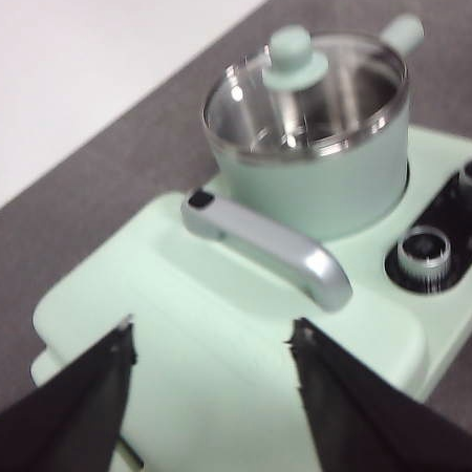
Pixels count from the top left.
Suppose the image is mirrored top-to-bottom; is the steel handle then positioned higher in it than the mint-green small steamer?
Yes
For someone facing the lens head-on, which arm, right or left, could reach the mint-green small steamer without crossing their body?
Left
If the photo were a map with north at the top, would the steel handle be south of the mint-green small steamer?
Yes
